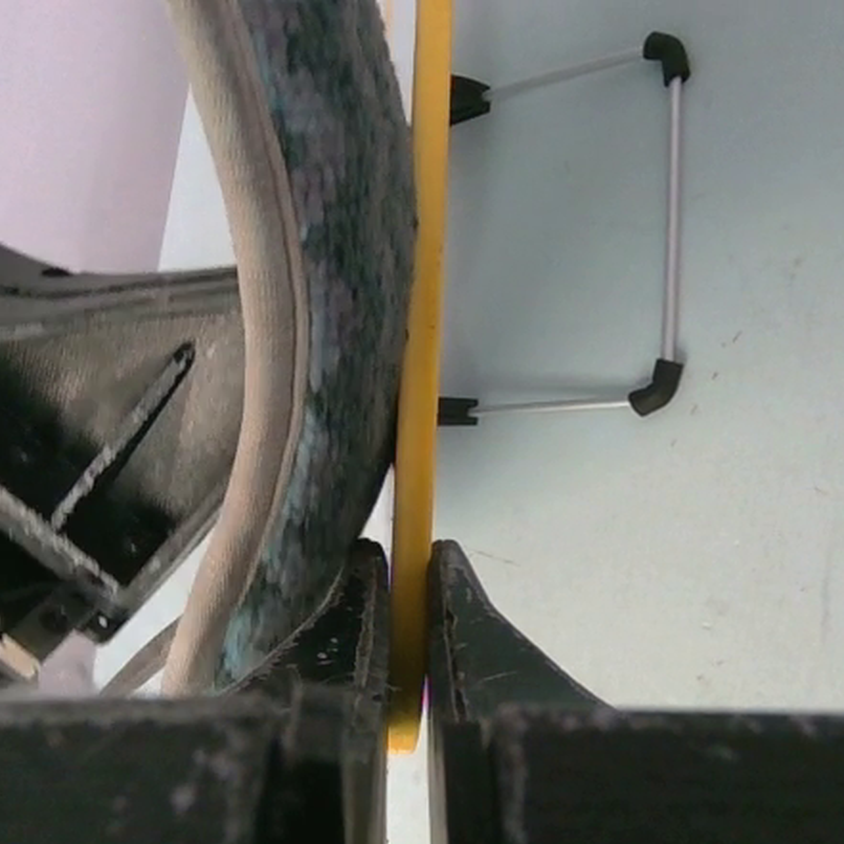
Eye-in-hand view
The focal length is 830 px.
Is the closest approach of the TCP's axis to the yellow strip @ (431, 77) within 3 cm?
No

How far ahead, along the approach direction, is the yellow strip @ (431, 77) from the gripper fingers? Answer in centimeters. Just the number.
4.2

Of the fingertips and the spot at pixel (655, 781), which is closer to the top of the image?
The fingertips

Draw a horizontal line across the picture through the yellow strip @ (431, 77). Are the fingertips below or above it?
Below

